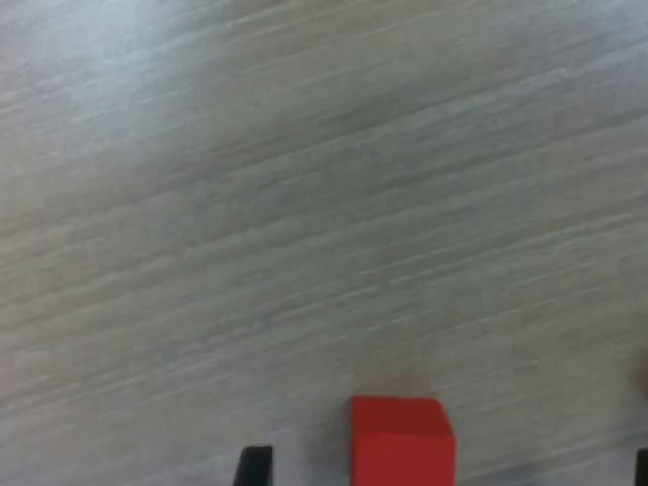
the surface at (587, 316) depth from viewpoint = 6.8 inches
measured depth of the surface at (625, 303) = 6.8 inches
the surface at (207, 27) camera distance = 6.4 inches
the surface at (358, 331) range from camera = 6.9 inches
the surface at (573, 86) distance from viewpoint = 6.5 inches
the surface at (619, 227) z-depth = 6.7 inches
depth at the surface at (297, 292) = 6.9 inches
